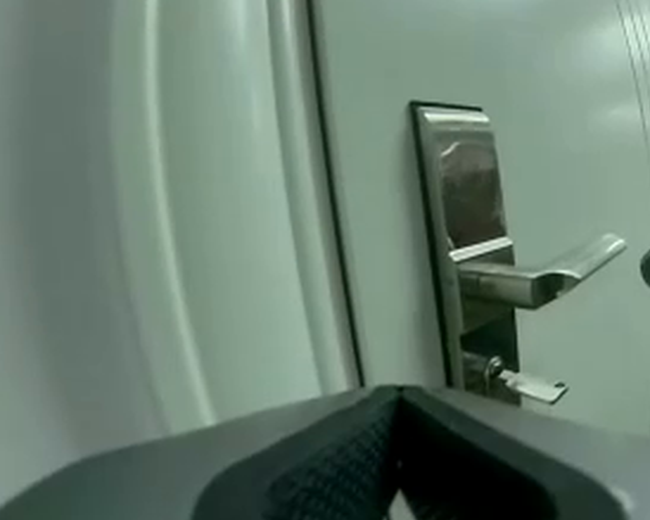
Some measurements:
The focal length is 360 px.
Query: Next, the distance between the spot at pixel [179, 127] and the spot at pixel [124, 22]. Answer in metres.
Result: I'd say 0.050 m.
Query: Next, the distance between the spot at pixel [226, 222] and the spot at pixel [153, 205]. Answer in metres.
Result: I'd say 0.031 m.
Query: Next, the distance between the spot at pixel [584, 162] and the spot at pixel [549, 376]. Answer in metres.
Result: I'd say 0.225 m.
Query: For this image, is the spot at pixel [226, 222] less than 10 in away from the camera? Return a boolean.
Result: true
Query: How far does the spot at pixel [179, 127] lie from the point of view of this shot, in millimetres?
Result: Somewhere near 141 mm.
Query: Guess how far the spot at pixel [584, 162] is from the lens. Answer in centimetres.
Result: It's 30.4 cm away.
